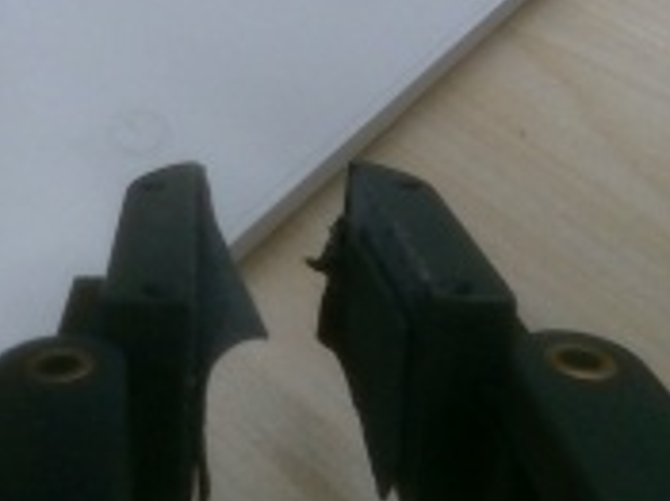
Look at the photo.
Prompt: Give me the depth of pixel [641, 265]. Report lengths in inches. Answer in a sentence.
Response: Pixel [641, 265] lies at roughly 6.2 inches from the camera.

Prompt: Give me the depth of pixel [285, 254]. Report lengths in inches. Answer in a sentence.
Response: Pixel [285, 254] lies at roughly 5.8 inches from the camera.

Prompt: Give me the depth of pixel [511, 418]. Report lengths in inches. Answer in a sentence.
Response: Pixel [511, 418] lies at roughly 2.8 inches from the camera.

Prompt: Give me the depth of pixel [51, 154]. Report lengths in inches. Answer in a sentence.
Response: Pixel [51, 154] lies at roughly 5.4 inches from the camera.

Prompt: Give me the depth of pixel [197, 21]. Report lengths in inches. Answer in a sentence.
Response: Pixel [197, 21] lies at roughly 6.1 inches from the camera.

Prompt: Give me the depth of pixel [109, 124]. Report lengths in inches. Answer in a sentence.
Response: Pixel [109, 124] lies at roughly 5.5 inches from the camera.

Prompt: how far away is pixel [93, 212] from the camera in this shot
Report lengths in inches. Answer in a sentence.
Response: The distance from the camera to pixel [93, 212] is 5.2 inches.

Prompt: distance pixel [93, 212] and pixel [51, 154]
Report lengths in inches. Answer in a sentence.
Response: The estimated distance from pixel [51, 154] to pixel [93, 212] is 0.6 inches.

